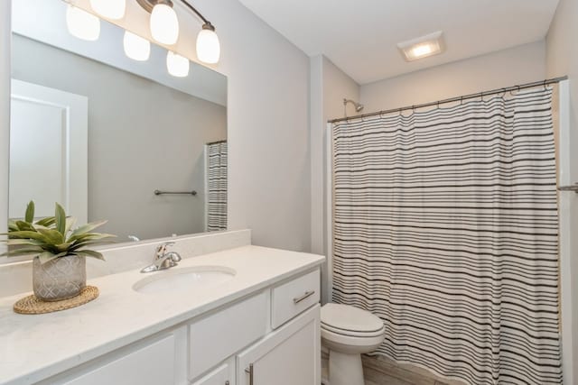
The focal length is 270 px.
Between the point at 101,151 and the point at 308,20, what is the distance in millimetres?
1512

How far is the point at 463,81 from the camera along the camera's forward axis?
234 centimetres

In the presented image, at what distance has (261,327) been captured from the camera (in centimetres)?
101

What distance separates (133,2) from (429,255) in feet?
6.99

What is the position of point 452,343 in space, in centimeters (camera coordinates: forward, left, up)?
(173, -104, -96)

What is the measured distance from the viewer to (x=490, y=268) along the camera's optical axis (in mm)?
1601

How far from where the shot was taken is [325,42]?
2.08m

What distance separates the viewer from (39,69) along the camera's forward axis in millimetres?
956

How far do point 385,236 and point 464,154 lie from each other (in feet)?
2.43

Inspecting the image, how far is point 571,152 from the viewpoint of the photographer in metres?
1.38

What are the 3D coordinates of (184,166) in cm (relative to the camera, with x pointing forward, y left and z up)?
(139, 53, 13)

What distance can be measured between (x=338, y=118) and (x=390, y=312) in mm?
1613

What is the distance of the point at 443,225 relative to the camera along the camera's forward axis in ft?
5.77

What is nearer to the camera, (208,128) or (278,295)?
(278,295)

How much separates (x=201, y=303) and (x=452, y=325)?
5.56ft

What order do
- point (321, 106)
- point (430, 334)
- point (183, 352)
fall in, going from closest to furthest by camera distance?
point (183, 352), point (430, 334), point (321, 106)

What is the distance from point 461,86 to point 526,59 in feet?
1.43

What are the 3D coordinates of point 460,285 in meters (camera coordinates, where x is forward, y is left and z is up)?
(1.71, -1.08, -0.59)

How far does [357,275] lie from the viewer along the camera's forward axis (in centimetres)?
211

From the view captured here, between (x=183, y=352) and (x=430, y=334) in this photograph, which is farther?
(x=430, y=334)

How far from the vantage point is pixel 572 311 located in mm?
1358

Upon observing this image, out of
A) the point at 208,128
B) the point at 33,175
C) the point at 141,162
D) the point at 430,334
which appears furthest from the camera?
the point at 430,334

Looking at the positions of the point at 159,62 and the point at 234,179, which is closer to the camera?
the point at 159,62
